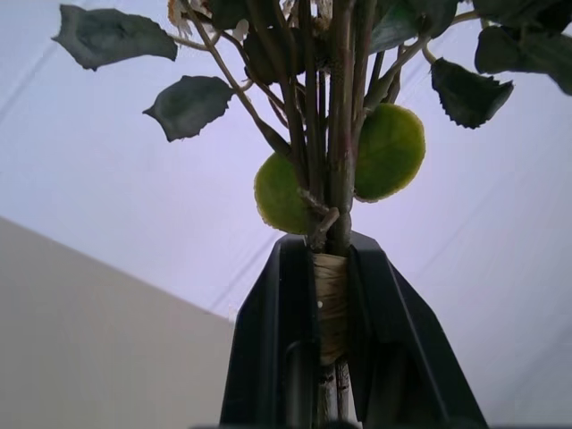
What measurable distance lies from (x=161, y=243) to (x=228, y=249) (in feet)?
0.35

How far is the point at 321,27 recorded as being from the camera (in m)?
0.09

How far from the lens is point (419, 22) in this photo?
0.294ft

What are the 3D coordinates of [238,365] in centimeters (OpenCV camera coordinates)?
(-0.8, 2.6, 6.1)

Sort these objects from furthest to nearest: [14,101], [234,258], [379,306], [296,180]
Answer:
[234,258]
[14,101]
[296,180]
[379,306]

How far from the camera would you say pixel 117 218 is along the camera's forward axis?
489mm

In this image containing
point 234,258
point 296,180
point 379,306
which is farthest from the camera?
point 234,258

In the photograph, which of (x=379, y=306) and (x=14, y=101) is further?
(x=14, y=101)

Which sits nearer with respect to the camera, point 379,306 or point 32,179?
point 379,306

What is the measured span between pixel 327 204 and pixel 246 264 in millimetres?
531

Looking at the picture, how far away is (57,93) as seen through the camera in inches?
15.95

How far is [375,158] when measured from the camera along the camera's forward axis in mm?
92

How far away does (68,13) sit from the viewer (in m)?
0.09

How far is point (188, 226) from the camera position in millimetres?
533

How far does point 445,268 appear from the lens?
0.77 m

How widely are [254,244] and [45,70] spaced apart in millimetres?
365

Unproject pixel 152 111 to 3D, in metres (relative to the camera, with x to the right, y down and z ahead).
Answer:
(-0.039, -0.031, 0.103)

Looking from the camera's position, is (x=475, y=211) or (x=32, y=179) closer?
(x=32, y=179)

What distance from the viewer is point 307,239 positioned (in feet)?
0.28

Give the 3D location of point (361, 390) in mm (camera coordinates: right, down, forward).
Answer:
(15, 35, 69)

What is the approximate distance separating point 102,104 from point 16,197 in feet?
0.52

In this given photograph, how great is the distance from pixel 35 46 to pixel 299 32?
0.43m

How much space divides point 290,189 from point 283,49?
3.5 cm
